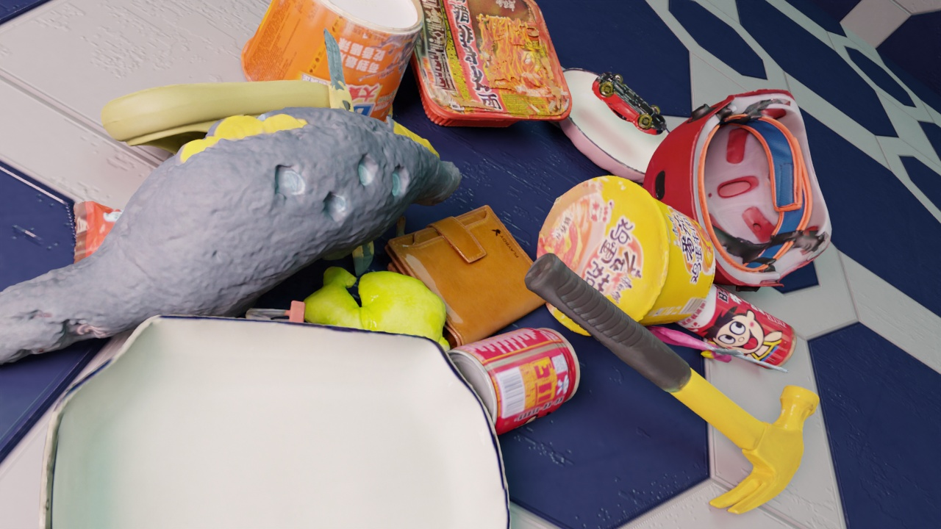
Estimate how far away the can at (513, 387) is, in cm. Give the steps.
Opposite edges: (476, 392), (574, 349)
Actual span across the view: about 7.7 cm
Apparent span = sqrt((574 - 476)^2 + (392 - 349)^2) = 107 px
Focal length: about 670 px
Depth = focal length * actual span / apparent span = 670 * 7.7 / 107 = 48.2 cm
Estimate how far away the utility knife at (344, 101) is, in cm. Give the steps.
Opposite edges: (326, 29), (364, 273)
Actual span across the view: about 19.2 cm
Apparent span = sqrt((364 - 326)^2 + (273 - 29)^2) = 247 px
Depth = focal length * actual span / apparent span = 670 * 19.2 / 247 = 52.1 cm
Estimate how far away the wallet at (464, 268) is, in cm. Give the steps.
Opposite edges: (435, 222), (498, 330)
Actual span across the view: about 10.6 cm
Apparent span = sqrt((498 - 435)^2 + (330 - 222)^2) = 125 px
Depth = focal length * actual span / apparent span = 670 * 10.6 / 125 = 56.8 cm
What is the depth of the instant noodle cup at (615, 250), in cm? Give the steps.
Opposite edges: (555, 200), (706, 297)
Actual span across the view: about 16.3 cm
Apparent span = sqrt((706 - 555)^2 + (297 - 200)^2) = 179 px
Depth = focal length * actual span / apparent span = 670 * 16.3 / 179 = 61.0 cm
